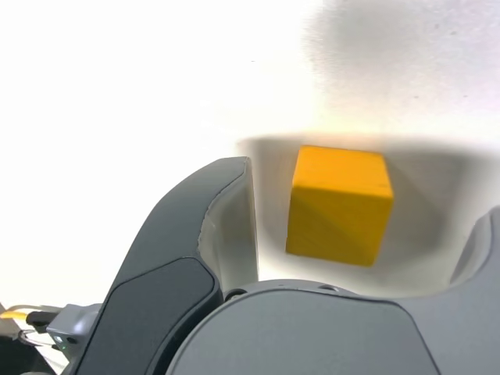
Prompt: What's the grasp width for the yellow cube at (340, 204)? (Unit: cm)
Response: The yellow cube at (340, 204): about 4.0 cm.

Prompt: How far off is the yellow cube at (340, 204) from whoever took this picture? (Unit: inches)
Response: Looks like 4.9 in.

